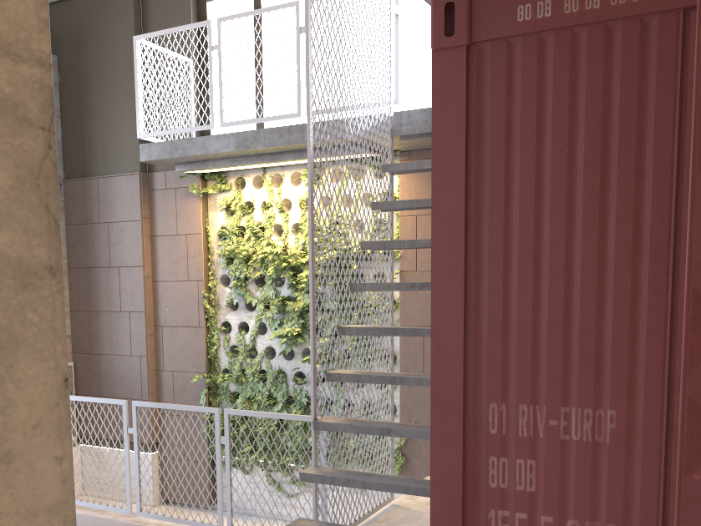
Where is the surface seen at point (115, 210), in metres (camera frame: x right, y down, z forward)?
(-2.63, -0.58, 8.29)

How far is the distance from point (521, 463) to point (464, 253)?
39.5 inches

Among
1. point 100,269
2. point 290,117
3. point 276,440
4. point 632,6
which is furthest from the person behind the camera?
point 100,269

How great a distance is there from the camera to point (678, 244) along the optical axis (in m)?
3.07

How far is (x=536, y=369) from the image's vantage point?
330 centimetres

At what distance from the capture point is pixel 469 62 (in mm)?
3464

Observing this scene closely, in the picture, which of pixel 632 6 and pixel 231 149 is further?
pixel 231 149

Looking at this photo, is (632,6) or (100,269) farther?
(100,269)

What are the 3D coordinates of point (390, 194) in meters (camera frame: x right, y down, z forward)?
(0.31, -0.53, 5.86)

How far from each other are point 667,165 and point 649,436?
3.67 feet

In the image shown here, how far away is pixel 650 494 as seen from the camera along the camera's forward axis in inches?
121

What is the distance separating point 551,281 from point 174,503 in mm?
6323

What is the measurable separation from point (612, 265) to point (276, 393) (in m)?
5.02

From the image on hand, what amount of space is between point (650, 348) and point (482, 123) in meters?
1.23

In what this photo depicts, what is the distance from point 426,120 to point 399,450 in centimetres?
301

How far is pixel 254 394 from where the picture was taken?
7.72 m

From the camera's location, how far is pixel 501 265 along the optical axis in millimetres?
3374

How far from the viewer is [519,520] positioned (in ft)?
10.8

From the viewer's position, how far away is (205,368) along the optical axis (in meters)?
7.88

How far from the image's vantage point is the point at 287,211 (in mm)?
7752

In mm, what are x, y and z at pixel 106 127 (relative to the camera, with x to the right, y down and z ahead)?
(-2721, -1496, 8364)

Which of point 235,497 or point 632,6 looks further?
point 235,497

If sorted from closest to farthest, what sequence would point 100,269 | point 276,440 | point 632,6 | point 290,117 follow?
point 632,6 < point 290,117 < point 276,440 < point 100,269
